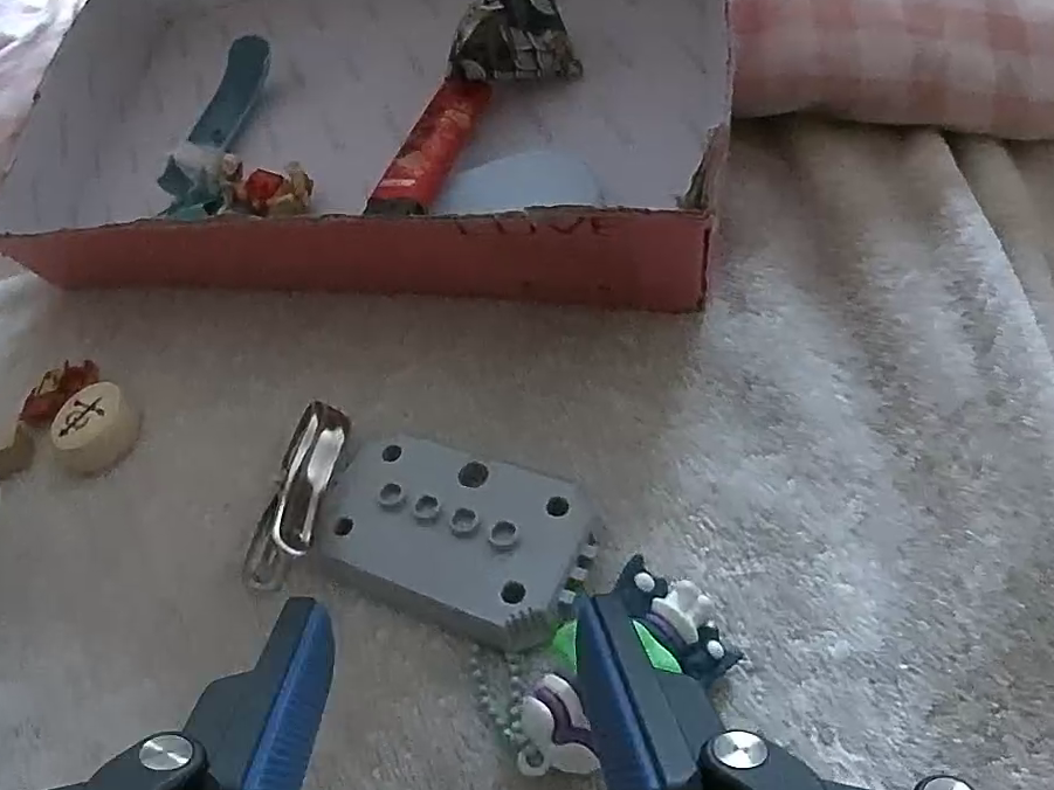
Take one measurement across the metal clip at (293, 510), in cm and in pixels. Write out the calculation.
Actual size ≈ 5.1 cm
Endpoints: (262, 591), (333, 408)
Size in pixels = √((333 − 262)² + (591 − 408)²) = 196 px
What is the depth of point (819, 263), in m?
0.203
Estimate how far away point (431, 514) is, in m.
0.166
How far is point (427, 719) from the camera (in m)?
0.145
